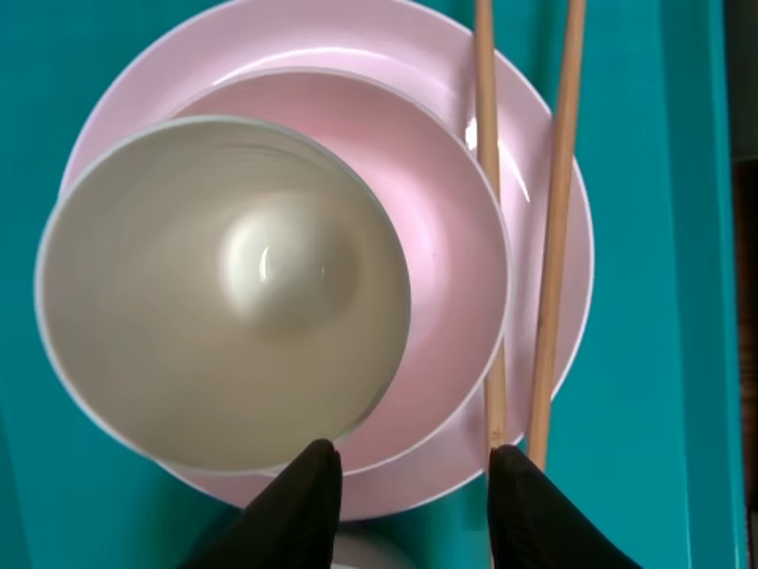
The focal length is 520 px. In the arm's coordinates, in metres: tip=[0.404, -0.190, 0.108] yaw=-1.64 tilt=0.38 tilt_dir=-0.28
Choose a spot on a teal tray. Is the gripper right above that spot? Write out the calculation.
Teal tray: at (59, 503)
Going straight down, the gripper lands at: (391, 348)
Gap right in the picture: about -0.131 m
Gap up in the picture: about -0.061 m
Picture right, in the arm's axes = (cos(yaw), sin(yaw)) = (cos(-1.64), sin(-1.64)) = (-0.069, -0.998)
Picture up, in the arm's axes = (-sin(yaw), cos(yaw)) = (0.998, -0.069)
Move = gap right * picture right + gap up * picture up = -0.131 * (-0.069, -0.998) + (-0.061) * (0.998, -0.069) = (-0.052, 0.135) m
New position = tip + move = (0.404, -0.190) + (-0.052, 0.135) = (0.352, -0.055) m
Length of the move = sqrt((-0.052)^2 + 0.135^2) = 0.145 m
Lined up (within 0.02 m)? 0.145 >= 0.02, so no
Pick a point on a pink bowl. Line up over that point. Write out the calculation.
Pink bowl: at (438, 206)
Going straight down, the gripper lands at: (391, 348)
Gap right in the picture: about 0.016 m
Gap up in the picture: about 0.055 m
Picture right, in the arm's axes = (cos(yaw), sin(yaw)) = (cos(-1.64), sin(-1.64)) = (-0.069, -0.998)
Picture up, in the arm's axes = (-sin(yaw), cos(yaw)) = (0.998, -0.069)
Move = gap right * picture right + gap up * picture up = 0.016 * (-0.069, -0.998) + 0.055 * (0.998, -0.069) = (0.054, -0.020) m
New position = tip + move = (0.404, -0.190) + (0.054, -0.020) = (0.458, -0.210) m
Length of the move = sqrt(0.054^2 + (-0.020)^2) = 0.058 m
Lined up already (within 0.02 m)? 0.058 >= 0.02, so no
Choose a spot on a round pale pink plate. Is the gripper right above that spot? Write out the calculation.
Round pale pink plate: at (386, 40)
Going straight down, the gripper lands at: (391, 348)
Gap right in the picture: about -0.003 m
Gap up in the picture: about 0.112 m
Picture right, in the arm's axes = (cos(yaw), sin(yaw)) = (cos(-1.64), sin(-1.64)) = (-0.069, -0.998)
Picture up, in the arm's axes = (-sin(yaw), cos(yaw)) = (0.998, -0.069)
Move = gap right * picture right + gap up * picture up = -0.003 * (-0.069, -0.998) + 0.112 * (0.998, -0.069) = (0.112, -0.005) m
New position = tip + move = (0.404, -0.190) + (0.112, -0.005) = (0.516, -0.195) m
Length of the move = sqrt(0.112^2 + (-0.005)^2) = 0.112 m
Lined up (within 0.02 m)? 0.112 >= 0.02, so no
